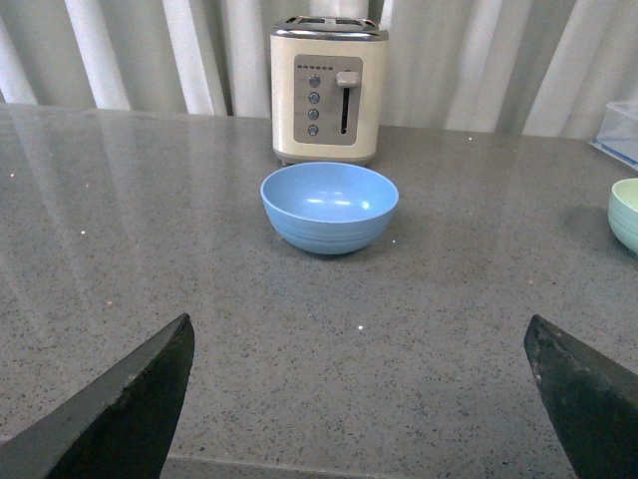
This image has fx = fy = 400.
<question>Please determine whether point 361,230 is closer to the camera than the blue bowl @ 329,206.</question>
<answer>Yep.</answer>
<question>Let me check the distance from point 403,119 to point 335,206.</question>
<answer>400 mm.</answer>
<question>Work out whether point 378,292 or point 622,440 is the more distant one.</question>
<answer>Point 378,292.</answer>
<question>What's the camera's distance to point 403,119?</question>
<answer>772 mm.</answer>
